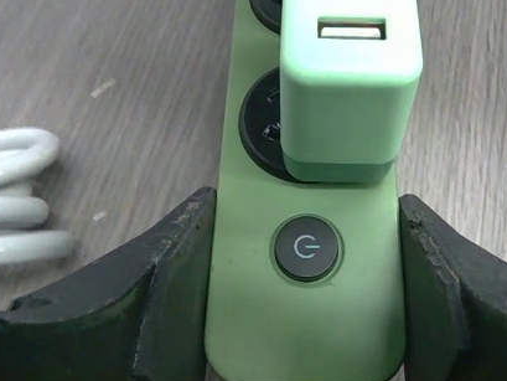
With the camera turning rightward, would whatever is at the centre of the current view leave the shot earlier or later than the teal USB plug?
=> earlier
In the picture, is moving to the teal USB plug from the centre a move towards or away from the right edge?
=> towards
